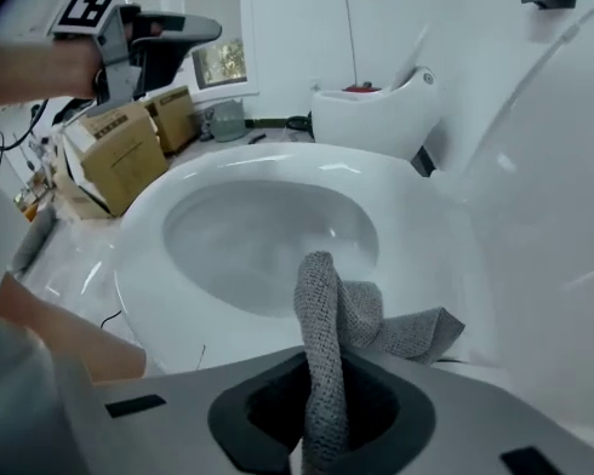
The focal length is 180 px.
How much distance separates the camera from the cloth at column 321, row 401?
(A) 1.8 centimetres
(B) 3.5 centimetres
(C) 6.5 centimetres
C
How much distance separates the camera from point column 252, row 275?
(A) 36.5 centimetres
(B) 61.7 centimetres
(C) 21.5 centimetres
A
How much distance separates the camera from point column 270, row 200?
(A) 33.9 centimetres
(B) 18.7 centimetres
(C) 10.3 centimetres
A
How much distance separates the camera from point column 227, row 142?
(A) 165.3 centimetres
(B) 316.0 centimetres
A
How much distance separates the camera from point column 170, row 178?
(A) 29.8 centimetres
(B) 8.4 centimetres
(C) 15.8 centimetres
(D) 4.4 centimetres
A
How much distance separates the camera from point column 234, row 142?
(A) 324.8 centimetres
(B) 162.9 centimetres
B
Point column 325, row 408 nearer to the lens than point column 466, row 290?
(A) Yes
(B) No
A
Checking: how far is the cloth at column 321, row 401 from point column 270, row 200?
(A) 89.7 centimetres
(B) 53.1 centimetres
(C) 151.6 centimetres
(D) 31.4 centimetres
D
